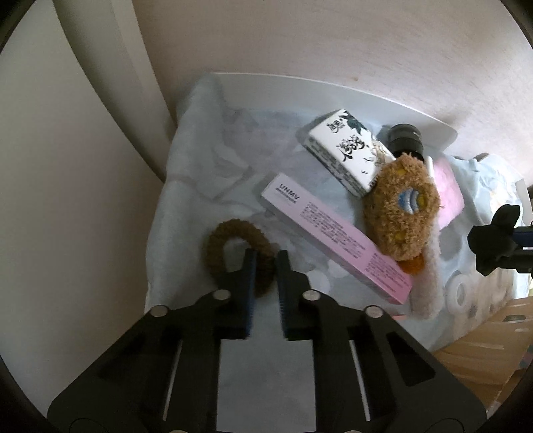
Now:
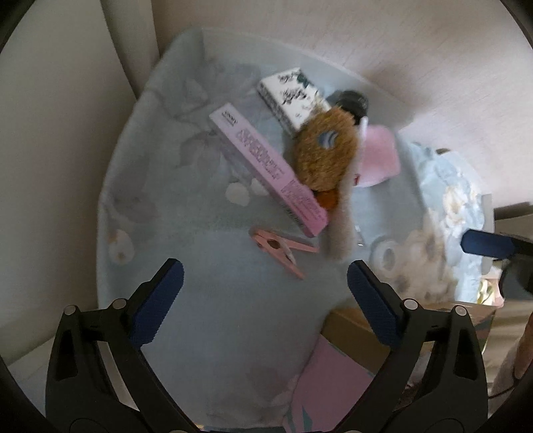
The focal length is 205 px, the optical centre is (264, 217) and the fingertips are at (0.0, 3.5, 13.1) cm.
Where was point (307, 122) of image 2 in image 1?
[375, 179]
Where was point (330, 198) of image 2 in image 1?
[416, 263]
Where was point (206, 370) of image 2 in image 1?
out of view
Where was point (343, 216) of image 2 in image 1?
[431, 279]
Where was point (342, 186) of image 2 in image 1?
[429, 249]
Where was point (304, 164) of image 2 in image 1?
[388, 235]
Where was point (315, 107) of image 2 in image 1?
[377, 156]
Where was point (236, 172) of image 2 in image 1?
[309, 257]
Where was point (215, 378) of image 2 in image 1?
out of view
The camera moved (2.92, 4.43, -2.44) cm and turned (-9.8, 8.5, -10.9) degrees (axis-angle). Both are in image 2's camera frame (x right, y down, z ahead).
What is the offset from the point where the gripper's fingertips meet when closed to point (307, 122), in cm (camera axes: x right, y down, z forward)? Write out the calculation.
Match in image 1: (375, 179)
Lens distortion: too large to triangulate
Depth by eye ≈ 17.5 cm
Right of the camera ≈ 4.0 cm
Down from the camera ≈ -8.9 cm
Offset = (right, down, depth) - fingertips = (4.0, -8.9, 17.5) - (0.0, 3.5, 13.1) = (4.0, -12.4, 4.4) cm
Between the fingers? no
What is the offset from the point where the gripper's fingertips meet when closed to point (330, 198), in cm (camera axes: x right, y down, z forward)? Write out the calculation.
Match in image 1: (416, 263)
Lens distortion: too large to triangulate
Depth by eye ≈ 17.4 cm
Right of the camera ≈ 5.8 cm
Down from the camera ≈ -1.7 cm
Offset = (right, down, depth) - fingertips = (5.8, -1.7, 17.4) - (0.0, 3.5, 13.1) = (5.8, -5.2, 4.3) cm
Between the fingers? no
